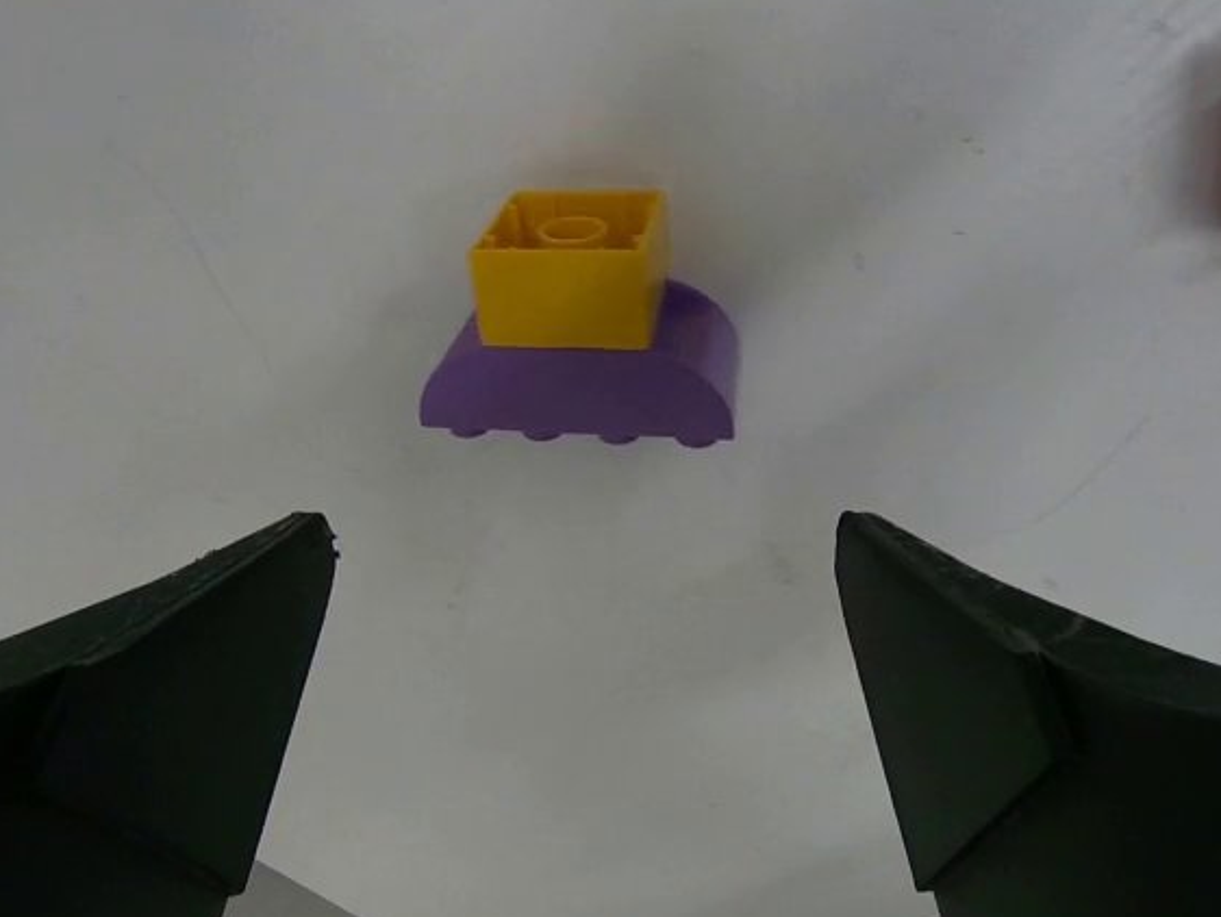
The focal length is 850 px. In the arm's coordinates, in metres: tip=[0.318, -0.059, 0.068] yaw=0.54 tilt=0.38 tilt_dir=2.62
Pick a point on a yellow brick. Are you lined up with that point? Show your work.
Yellow brick: pixel (568, 264)
Where the gripper would land: (605, 452)
Error right in the picture: about -0.004 m
Error up in the picture: about 0.041 m
Picture right, in the arm's axes = (cos(yaw), sin(yaw)) = (cos(0.54), sin(0.54)) = (0.858, 0.514)
Picture up, in the arm's axes = (-sin(yaw), cos(yaw)) = (-0.514, 0.858)
Move = error right * picture right + error up * picture up = -0.004 * (0.858, 0.514) + 0.041 * (-0.514, 0.858) = (-0.025, 0.033) m
New position = tip + move = (0.318, -0.059) + (-0.025, 0.033) = (0.293, -0.026) m
Distance to move = sqrt((-0.025)^2 + 0.033^2) = 0.041 m
Lined up (within 0.02 m)? 0.041 >= 0.02, so no
